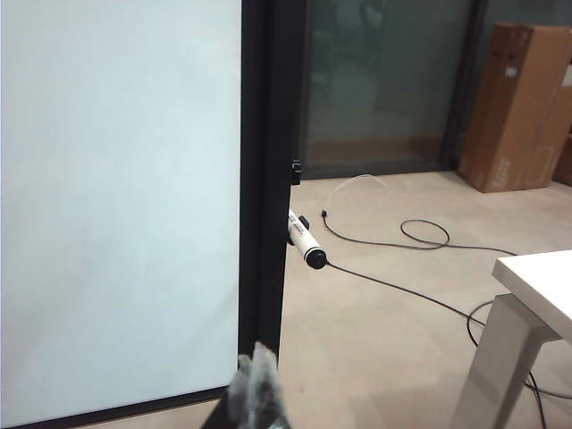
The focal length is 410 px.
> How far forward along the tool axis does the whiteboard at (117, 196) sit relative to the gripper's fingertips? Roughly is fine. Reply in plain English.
Only counting the approach direction, the whiteboard at (117, 196) is forward of the fingertip plane by 0.18 m.
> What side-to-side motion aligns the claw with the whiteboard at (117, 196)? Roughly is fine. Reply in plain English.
The lateral move that lines the hand up with the whiteboard at (117, 196) is 0.11 m to the left.
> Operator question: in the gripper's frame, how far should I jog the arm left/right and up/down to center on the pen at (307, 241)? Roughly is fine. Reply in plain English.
Aligning the claw with the pen at (307, 241) in the gripper's frame takes 0.02 m to the right and 0.09 m down.
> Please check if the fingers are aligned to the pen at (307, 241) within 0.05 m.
no
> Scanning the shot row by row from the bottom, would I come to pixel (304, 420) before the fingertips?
Yes.
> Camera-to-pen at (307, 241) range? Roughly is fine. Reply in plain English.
The pen at (307, 241) is at a depth of 0.30 m.
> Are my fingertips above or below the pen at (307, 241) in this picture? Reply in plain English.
In the picture, the fingertips are below the pen at (307, 241).
